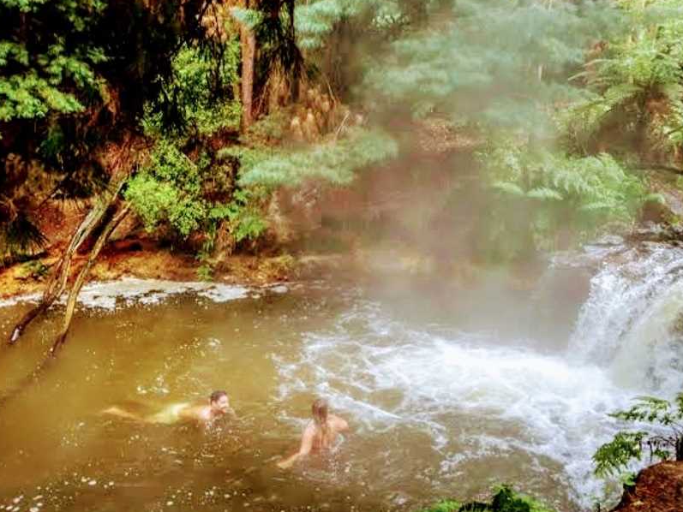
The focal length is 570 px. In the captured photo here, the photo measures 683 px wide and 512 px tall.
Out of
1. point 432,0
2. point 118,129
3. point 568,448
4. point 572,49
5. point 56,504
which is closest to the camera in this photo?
point 118,129

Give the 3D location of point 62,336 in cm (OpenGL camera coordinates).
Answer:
(-363, -105, -741)

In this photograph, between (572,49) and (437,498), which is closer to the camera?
(437,498)

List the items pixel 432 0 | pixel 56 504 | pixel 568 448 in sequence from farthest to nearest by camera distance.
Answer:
pixel 432 0, pixel 568 448, pixel 56 504

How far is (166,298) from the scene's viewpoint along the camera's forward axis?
10578 mm

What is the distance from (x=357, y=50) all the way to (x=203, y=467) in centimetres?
906

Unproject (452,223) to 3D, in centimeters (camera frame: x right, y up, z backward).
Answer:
(237, 69, -1229)

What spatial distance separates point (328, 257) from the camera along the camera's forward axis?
12.1 meters

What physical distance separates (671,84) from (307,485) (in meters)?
11.2

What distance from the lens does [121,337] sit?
8915 mm

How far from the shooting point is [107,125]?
10.3 ft

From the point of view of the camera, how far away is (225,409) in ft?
22.3

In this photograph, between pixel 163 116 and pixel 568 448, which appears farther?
pixel 568 448

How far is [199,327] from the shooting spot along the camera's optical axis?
373 inches

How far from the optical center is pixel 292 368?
27.4 ft

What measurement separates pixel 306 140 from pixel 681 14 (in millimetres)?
7305

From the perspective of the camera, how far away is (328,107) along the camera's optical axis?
11.8 m

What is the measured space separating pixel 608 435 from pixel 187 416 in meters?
5.03

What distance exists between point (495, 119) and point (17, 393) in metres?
8.61

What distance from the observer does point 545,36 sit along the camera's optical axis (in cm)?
953

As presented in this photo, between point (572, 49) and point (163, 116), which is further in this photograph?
point (572, 49)

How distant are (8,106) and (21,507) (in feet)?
18.4

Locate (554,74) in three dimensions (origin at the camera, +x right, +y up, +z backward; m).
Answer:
(6.10, 5.18, -16.38)
